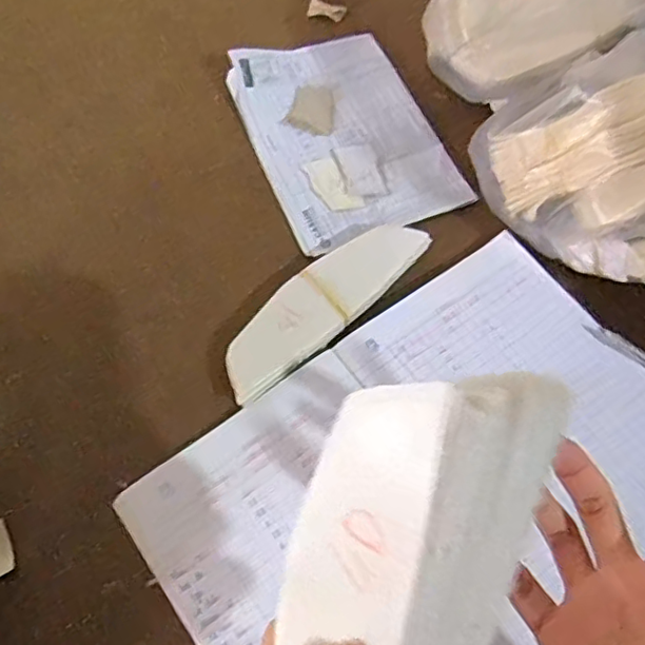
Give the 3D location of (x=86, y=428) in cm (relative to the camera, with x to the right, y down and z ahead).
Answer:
(-15.7, 7.1, 42.6)

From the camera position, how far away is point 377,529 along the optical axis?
7.42 inches

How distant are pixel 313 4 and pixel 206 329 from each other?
1.141ft

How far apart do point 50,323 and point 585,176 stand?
1.263 ft

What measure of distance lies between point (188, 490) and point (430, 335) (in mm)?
195

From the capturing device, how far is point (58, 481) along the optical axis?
0.408 m

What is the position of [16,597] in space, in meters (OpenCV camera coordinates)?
(-0.181, 0.162, 0.377)

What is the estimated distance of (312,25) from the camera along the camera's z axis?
1.984ft

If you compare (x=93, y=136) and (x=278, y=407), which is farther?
(x=93, y=136)

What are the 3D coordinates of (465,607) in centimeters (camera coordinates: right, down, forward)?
(4.7, 9.4, 21.0)

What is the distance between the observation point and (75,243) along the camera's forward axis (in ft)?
1.603

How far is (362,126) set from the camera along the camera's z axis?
54.8 centimetres

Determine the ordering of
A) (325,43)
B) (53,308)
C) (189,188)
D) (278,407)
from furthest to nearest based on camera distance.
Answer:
1. (325,43)
2. (189,188)
3. (53,308)
4. (278,407)

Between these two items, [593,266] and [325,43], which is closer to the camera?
[593,266]

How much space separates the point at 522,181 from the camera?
454mm

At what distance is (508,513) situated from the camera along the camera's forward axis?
0.667ft

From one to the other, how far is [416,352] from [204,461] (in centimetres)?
16.1

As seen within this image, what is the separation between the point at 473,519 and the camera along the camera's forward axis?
0.194 metres

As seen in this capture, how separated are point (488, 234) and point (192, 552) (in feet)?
1.052

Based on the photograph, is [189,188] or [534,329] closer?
[534,329]

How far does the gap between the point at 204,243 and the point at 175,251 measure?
23 millimetres

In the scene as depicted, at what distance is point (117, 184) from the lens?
513 mm

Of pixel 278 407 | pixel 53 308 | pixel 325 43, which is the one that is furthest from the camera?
pixel 325 43
